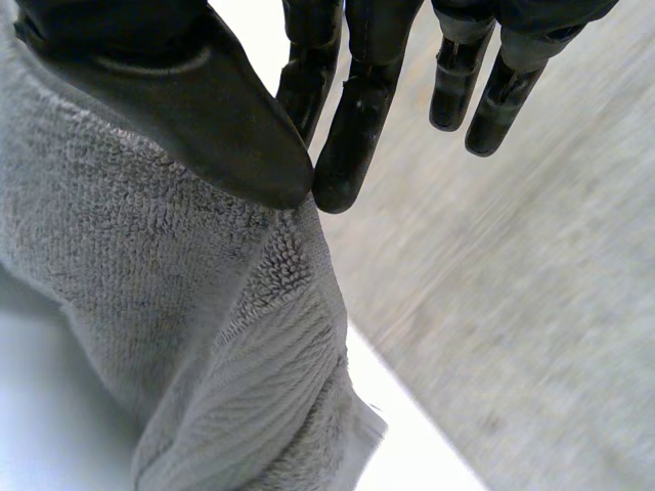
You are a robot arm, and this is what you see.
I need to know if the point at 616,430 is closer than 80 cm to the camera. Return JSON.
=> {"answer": true}
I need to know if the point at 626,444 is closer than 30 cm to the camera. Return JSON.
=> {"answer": false}
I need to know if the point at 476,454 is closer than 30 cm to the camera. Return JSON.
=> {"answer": false}
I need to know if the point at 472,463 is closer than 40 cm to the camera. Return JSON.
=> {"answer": false}
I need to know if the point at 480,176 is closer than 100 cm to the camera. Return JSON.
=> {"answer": true}
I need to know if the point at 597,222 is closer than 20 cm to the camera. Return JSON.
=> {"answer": false}
